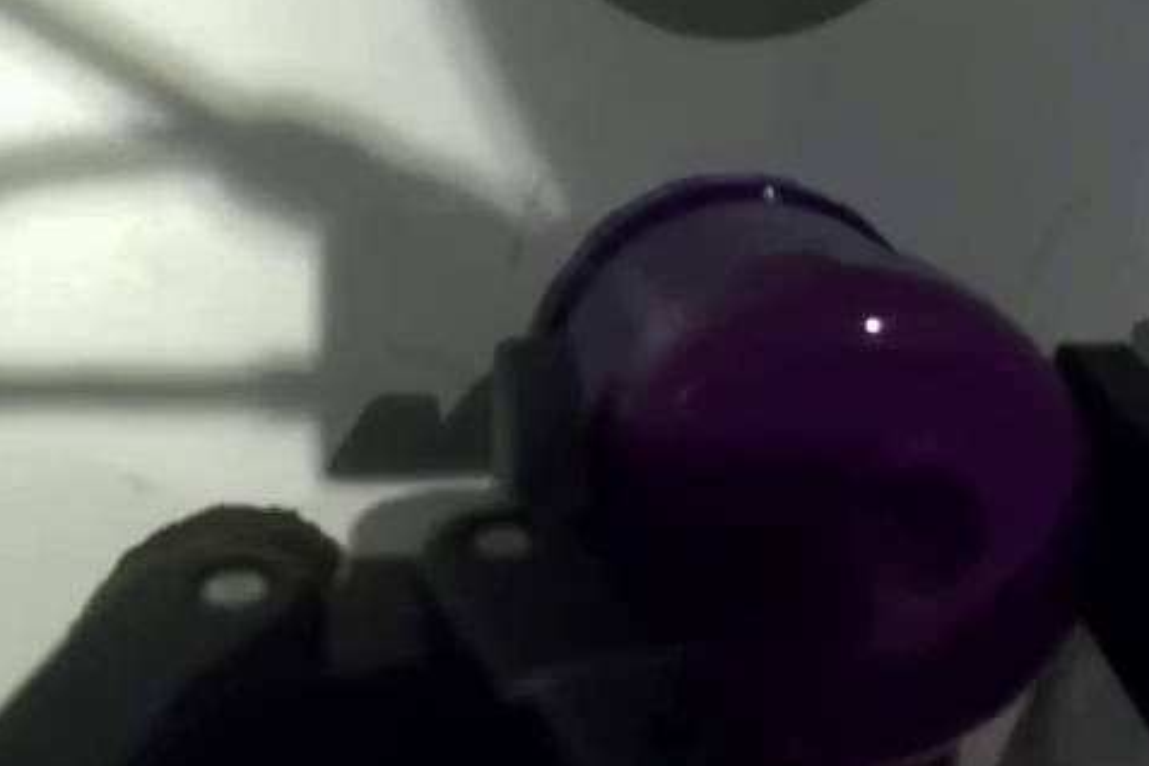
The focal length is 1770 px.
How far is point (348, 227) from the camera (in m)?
0.203
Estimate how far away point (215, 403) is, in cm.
20.5
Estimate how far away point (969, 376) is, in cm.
14.7
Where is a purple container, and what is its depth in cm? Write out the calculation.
Position in the image: (832, 417)
Edge pixels: (662, 597), (979, 301)
Size in pixels = √((979 − 662)² + (597 − 301)²) = 434 px
Physical size ≈ 3.7 cm
Depth = focal length × physical size / size in pixels = 1770 × 3.7 / 434 = 15.1 cm
